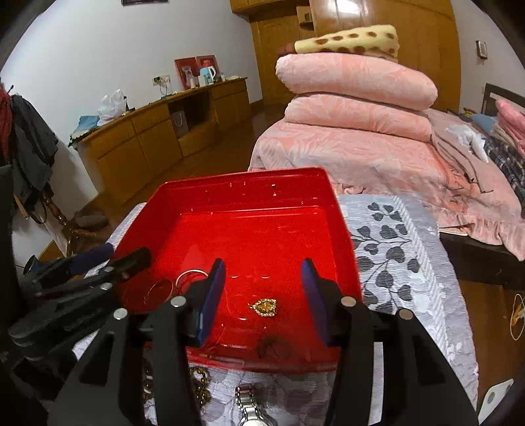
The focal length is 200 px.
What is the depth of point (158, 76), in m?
1.59
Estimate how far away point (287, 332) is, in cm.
16.6
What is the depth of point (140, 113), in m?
1.21
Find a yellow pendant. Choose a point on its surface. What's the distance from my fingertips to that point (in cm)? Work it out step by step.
Where the fingertips would meet: pixel (265, 270), depth ≈ 12.9 cm
Yellow pendant: pixel (265, 306), depth ≈ 19.2 cm
Forward = object depth - fingertip depth = 19.2 - 12.9 = 6.3 cm
Right of the fingertips ≈ 0.1 cm
Down from the fingertips ≈ 5.7 cm
Straight-line distance = sqrt(forward^2 + right^2 + down^2) = sqrt(6.3^2 + 0.1^2 + 5.7^2) = 8.5 cm
